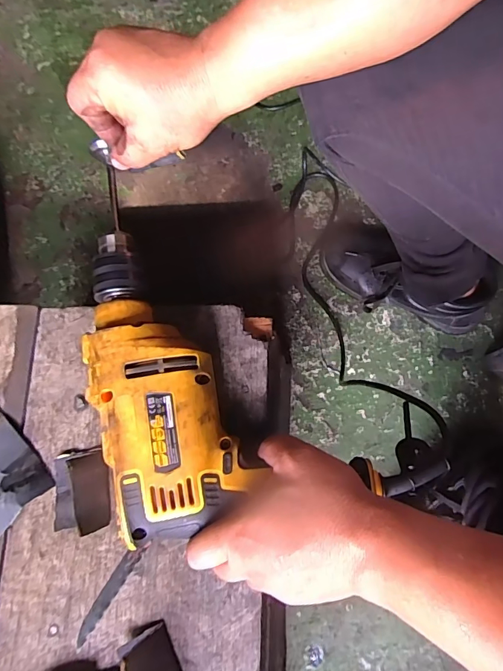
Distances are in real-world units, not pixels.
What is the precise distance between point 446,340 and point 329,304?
0.204 meters

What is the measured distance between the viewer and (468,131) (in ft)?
0.976

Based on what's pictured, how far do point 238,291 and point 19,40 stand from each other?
26.35 inches

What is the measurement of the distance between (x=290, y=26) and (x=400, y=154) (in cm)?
13.4

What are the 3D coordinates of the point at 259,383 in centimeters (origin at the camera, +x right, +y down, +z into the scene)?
(1.3, 4.0, 36.5)

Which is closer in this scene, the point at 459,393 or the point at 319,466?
the point at 319,466

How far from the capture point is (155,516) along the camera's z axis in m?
0.304

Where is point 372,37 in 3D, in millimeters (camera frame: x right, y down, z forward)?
(82, -198, 252)

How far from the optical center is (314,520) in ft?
0.858

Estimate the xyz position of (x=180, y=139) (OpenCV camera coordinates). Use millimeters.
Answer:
(-49, -152, 328)

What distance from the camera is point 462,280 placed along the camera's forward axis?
480 millimetres

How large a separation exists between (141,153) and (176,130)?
0.118ft

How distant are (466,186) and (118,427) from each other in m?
0.339

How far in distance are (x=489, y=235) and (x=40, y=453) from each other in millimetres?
439

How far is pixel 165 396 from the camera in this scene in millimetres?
312

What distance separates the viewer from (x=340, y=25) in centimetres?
25.2

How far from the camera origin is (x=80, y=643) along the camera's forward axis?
35.3 centimetres

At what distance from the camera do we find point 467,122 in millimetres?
295

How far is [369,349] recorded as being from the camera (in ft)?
2.128

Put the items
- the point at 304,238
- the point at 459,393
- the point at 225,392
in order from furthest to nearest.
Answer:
1. the point at 304,238
2. the point at 459,393
3. the point at 225,392

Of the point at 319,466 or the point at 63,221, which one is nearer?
the point at 319,466

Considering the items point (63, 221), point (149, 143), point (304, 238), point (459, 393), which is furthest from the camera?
point (63, 221)

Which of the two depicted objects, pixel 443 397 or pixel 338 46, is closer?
pixel 338 46
